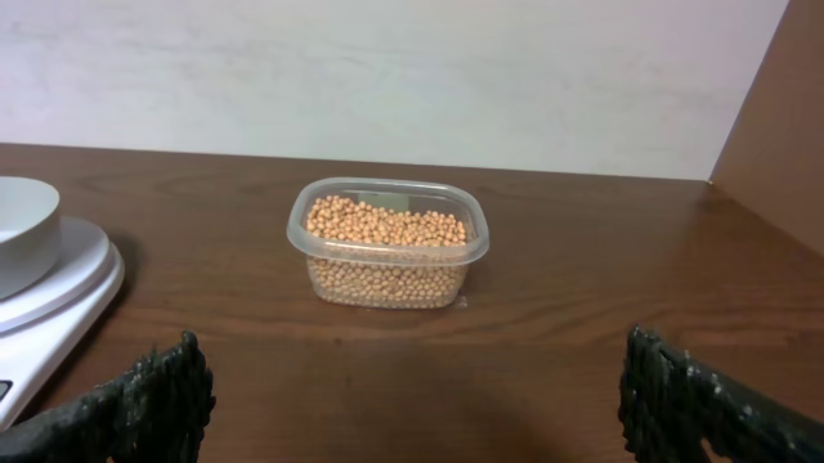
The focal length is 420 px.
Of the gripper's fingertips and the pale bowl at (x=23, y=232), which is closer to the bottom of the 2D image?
The gripper's fingertips are nearer the bottom of the 2D image than the pale bowl at (x=23, y=232).

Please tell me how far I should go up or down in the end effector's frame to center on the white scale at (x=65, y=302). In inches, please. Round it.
Move the gripper 4 inches down.

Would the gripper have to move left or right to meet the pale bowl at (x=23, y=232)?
The answer is left.

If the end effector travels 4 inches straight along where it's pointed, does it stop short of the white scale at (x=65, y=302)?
yes

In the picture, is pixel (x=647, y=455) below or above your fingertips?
Pixel (x=647, y=455) appears below the fingertips in the picture.

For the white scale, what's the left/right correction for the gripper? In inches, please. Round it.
Just about 9 inches left.

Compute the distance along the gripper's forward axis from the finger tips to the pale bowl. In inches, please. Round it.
6 inches in the pointing direction.

